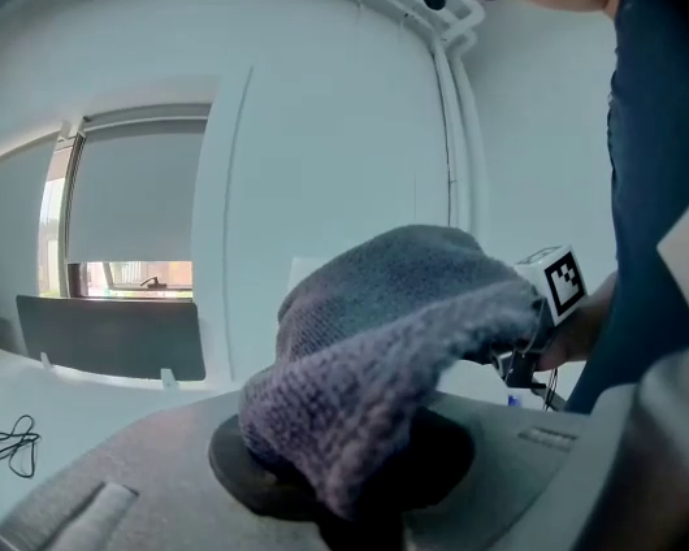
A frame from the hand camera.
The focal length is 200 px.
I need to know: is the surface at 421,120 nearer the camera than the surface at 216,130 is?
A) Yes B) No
B
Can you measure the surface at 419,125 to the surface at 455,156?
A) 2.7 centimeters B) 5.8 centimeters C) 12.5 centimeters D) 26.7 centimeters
D
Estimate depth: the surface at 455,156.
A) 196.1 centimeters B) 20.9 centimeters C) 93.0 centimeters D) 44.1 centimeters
C
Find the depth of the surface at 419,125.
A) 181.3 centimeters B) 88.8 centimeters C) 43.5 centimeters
B
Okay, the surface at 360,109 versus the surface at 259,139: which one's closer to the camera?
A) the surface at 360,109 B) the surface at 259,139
B
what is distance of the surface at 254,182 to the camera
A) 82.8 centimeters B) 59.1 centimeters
B
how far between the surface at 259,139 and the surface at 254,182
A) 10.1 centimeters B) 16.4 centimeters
B
